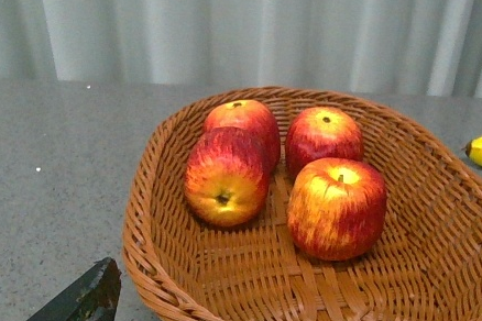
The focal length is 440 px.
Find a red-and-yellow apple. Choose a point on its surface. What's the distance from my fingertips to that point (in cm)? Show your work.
Where the fingertips would meet: pixel (295, 265), depth ≈ 10.2 cm
Red-and-yellow apple: pixel (337, 209), depth ≈ 27.8 cm
Ahead = object depth - fingertip depth = 27.8 - 10.2 = 17.6 cm
Right of the fingertips ≈ 4.2 cm
Down from the fingertips ≈ 0.2 cm
Distance = √(ahead² + right² + down²) = √(17.6² + 4.2² + 0.2²) = 18.1 cm
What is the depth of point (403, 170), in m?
0.38
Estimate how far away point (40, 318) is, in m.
0.08
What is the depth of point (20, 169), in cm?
43.6
